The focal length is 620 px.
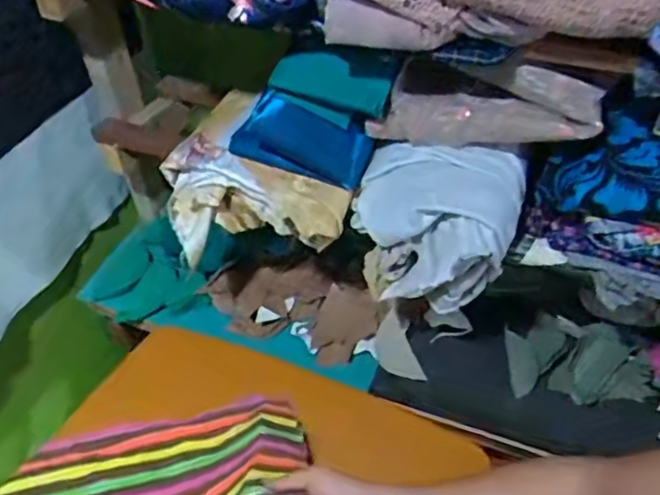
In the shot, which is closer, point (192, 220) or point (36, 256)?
point (192, 220)

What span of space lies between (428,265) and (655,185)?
0.25 metres

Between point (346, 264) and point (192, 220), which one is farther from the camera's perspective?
point (346, 264)

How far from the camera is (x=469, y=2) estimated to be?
0.55 metres

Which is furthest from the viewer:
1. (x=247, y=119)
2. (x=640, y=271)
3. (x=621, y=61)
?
(x=247, y=119)

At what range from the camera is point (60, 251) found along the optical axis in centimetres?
107.6

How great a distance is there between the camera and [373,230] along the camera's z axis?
2.379 feet

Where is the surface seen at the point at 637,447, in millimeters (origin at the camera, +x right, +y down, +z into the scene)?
(402, 262, 815)

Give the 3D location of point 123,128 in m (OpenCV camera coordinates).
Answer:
(-0.309, -0.178, 0.935)

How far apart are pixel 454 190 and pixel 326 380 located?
0.31 meters

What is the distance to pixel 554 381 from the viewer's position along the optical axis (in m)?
0.87

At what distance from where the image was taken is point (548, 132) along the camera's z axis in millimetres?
633

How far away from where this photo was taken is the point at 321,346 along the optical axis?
0.94 metres

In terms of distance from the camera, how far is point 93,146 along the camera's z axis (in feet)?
3.42

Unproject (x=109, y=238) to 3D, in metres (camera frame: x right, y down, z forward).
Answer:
(-0.428, -0.018, 1.210)

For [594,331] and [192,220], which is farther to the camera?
[594,331]

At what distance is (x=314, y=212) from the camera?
2.403 feet

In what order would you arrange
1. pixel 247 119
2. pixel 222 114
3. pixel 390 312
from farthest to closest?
1. pixel 390 312
2. pixel 222 114
3. pixel 247 119

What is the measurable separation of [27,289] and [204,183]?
0.48 m

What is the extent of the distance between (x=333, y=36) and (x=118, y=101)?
52.5 cm

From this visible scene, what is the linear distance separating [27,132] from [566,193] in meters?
0.76

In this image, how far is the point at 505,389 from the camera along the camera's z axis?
86.1 centimetres

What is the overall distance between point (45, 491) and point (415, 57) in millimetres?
606
